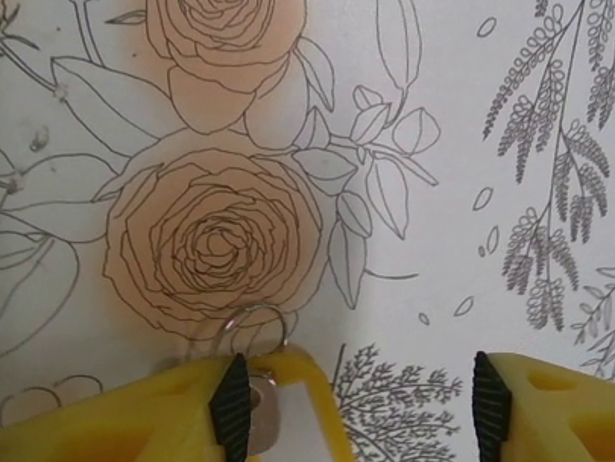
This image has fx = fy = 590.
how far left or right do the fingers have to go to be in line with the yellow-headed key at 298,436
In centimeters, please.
Left 1.3 cm.
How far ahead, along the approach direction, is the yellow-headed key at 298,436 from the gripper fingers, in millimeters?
17 mm.
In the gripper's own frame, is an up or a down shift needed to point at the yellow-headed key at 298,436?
Down.
